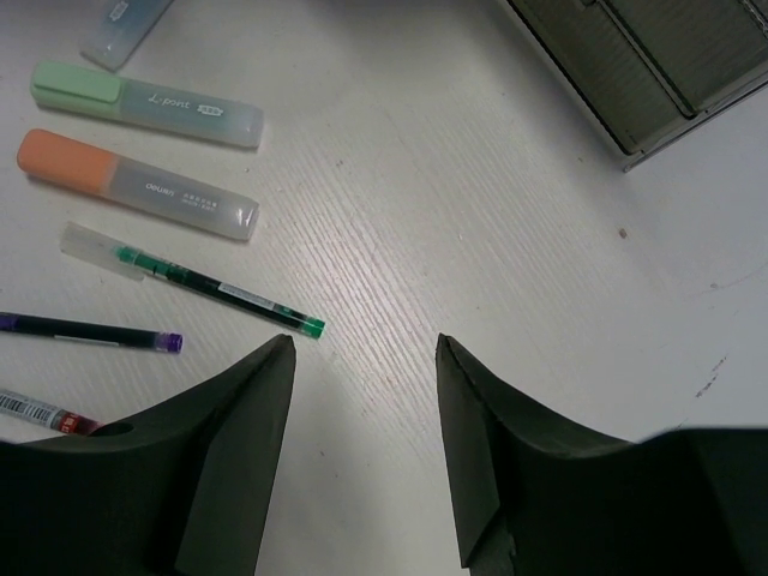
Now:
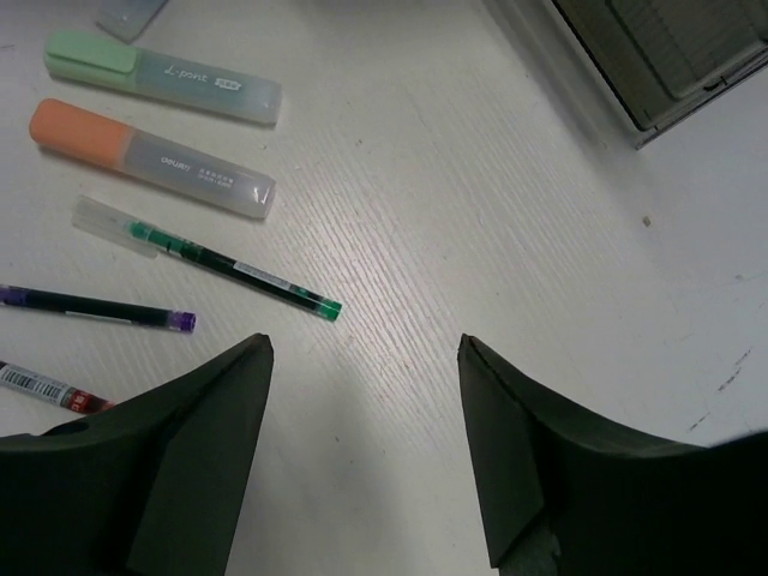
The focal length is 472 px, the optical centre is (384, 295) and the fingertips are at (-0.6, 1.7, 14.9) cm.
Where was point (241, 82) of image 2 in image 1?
[223, 108]
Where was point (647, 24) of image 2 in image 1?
[630, 51]
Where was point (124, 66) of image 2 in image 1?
[109, 96]
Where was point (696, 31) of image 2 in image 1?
[681, 60]
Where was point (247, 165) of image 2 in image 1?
[230, 188]
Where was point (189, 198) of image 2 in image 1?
[174, 222]
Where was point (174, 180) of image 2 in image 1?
[159, 205]
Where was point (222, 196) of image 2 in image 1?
[206, 219]
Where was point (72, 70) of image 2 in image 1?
[58, 100]
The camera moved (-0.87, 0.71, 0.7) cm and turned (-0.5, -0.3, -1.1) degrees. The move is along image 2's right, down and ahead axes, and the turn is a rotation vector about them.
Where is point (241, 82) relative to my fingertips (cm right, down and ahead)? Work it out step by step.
Match in image 1: (223, 108)
Lens distortion: small
Without the rotation = (223, 108) rotated by (0.5, 0.3, 1.1) degrees = (229, 101)
Disparity in y = 101 - 82 = 19 px
Pixels from centre = 101 - 295 = -194 px
Depth = (focal length · move down - pixels from centre · move ahead) / disparity = (472 · 0.71 - (-194) · 0.7) / 19 = (335.12 - (-135.8)) / 19 = 470.92 / 19 = 24.8 cm
Right of the camera = (x - centre x) · depth / focal length = (241 - 384) · 24.8 / 472 = -7.5 cm
Down from the camera = (y - centre y) · depth / focal length = (82 - 295) · 24.8 / 472 = -11.2 cm
From the fingertips = (right, down, depth) - fingertips = (-7.5, -11.2, 24.8) - (-0.6, 1.7, 14.9) = (-6.9, -12.9, 9.9) cm
Would closing now pinch that exact spot? no
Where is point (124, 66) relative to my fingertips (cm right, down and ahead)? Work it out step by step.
Match in image 1: (109, 96)
Lens distortion: small
Without the rotation = (109, 96) rotated by (0.5, 0.3, 1.1) degrees = (115, 87)
Disparity in y = 87 - 66 = 21 px
Pixels from centre = 87 - 295 = -208 px
Depth = (focal length · move down - pixels from centre · move ahead) / disparity = (472 · 0.71 - (-208) · 0.7) / 21 = (335.12 - (-145.6)) / 21 = 480.72 / 21 = 22.9 cm
Right of the camera ≈ -12.8 cm
Down from the camera ≈ -11.3 cm
From the fingertips = (right, down, depth) - fingertips = (-12.8, -11.3, 22.9) - (-0.6, 1.7, 14.9) = (-12.2, -13.0, 8.0) cm
Would closing now pinch that exact spot? no
